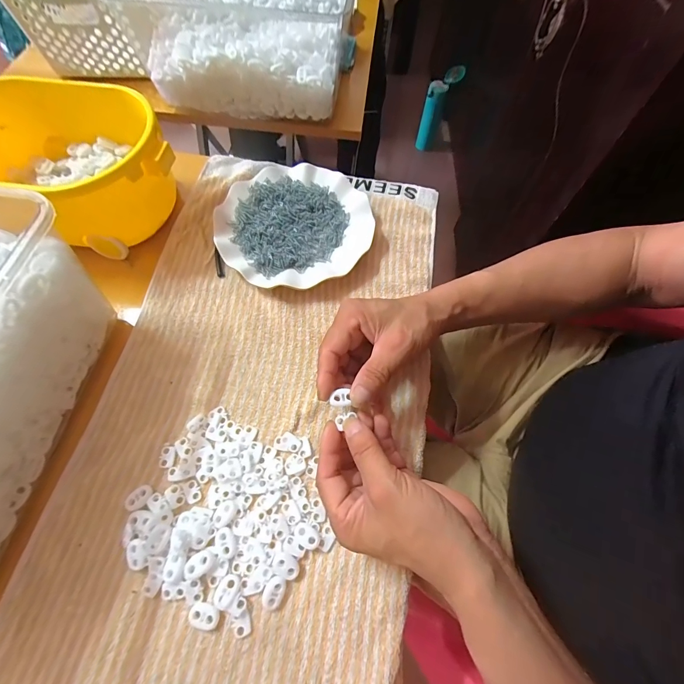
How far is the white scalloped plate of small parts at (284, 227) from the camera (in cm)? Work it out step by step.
Endpoints: (213, 226), (375, 226)
Real size ~ 19.5 cm
Size in the image = 375 - 213 = 162 px
Focal length ~ 340 px
Depth = focal length * real size / size in the image = 340 * 19.5 / 162 = 40.9 cm
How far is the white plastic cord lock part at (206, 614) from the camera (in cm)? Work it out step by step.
Endpoints: (188, 615), (220, 615)
Real size ~ 2.4 cm
Size in the image = 220 - 188 = 32 px
Depth = focal length * real size / size in the image = 340 * 2.4 / 32 = 25.5 cm
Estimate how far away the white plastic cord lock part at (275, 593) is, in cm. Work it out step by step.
Endpoints: (280, 575), (267, 610)
Real size ~ 2.8 cm
Size in the image = sqrt((280 - 267)**2 + (610 - 575)**2) = 37 px
Depth = focal length * real size / size in the image = 340 * 2.8 / 37 = 25.7 cm
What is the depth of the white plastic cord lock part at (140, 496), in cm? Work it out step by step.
Endpoints: (126, 510), (150, 486)
Real size ~ 2.9 cm
Size in the image = sqrt((150 - 126)**2 + (510 - 486)**2) = 34 px
Depth = focal length * real size / size in the image = 340 * 2.9 / 34 = 29.0 cm
